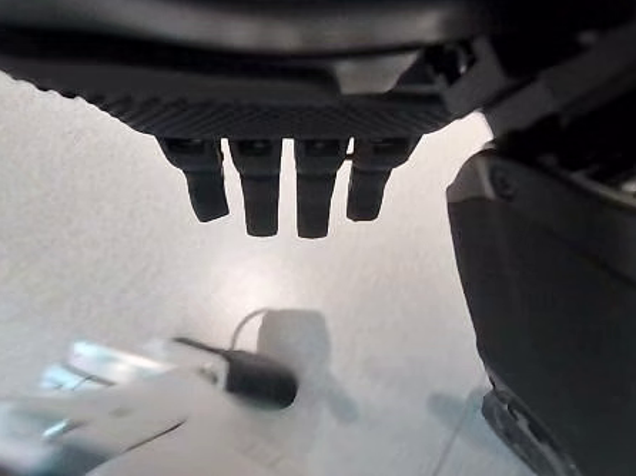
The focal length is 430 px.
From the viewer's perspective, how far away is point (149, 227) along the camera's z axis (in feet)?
1.943

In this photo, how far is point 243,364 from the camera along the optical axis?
1.709 ft

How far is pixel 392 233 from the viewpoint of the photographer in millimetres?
595

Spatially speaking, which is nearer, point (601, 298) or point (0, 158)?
point (601, 298)

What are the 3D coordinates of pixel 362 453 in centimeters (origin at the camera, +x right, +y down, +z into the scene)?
(5.7, 27.4, 52.3)

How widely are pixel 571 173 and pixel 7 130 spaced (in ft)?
2.481

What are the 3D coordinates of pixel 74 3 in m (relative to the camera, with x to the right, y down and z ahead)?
(-0.023, -0.022, 0.042)

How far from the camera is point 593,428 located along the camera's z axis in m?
0.065

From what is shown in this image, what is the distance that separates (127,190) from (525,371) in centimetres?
61.9

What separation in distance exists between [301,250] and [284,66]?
20.91 inches

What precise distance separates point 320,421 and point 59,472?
1.287ft

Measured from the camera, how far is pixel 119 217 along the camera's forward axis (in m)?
0.594

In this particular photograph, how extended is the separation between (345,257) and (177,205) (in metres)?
0.244

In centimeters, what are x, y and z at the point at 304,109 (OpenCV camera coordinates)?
(-0.2, -1.7, 6.0)

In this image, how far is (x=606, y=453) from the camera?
0.065 metres

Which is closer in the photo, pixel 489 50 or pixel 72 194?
pixel 489 50

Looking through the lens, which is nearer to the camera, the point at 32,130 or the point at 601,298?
the point at 601,298

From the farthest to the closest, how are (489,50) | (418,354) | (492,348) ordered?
(418,354) → (492,348) → (489,50)

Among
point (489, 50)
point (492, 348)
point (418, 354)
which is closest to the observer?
point (489, 50)

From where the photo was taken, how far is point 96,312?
1.844ft

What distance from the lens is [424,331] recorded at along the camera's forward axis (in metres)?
0.564

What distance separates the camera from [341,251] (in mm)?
584

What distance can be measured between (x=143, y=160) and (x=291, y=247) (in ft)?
0.810
